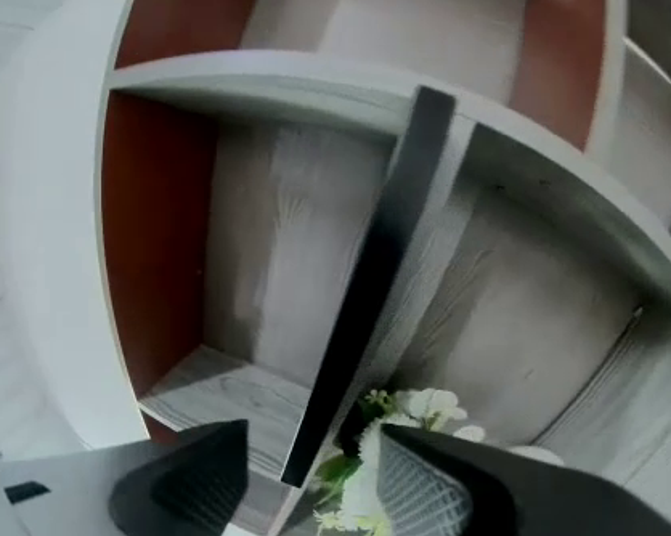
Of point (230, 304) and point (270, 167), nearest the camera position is point (270, 167).
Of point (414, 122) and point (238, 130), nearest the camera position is point (414, 122).
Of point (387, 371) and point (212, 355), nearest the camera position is point (387, 371).
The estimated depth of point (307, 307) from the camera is 27.6 cm.
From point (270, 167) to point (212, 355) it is 26.2 cm.
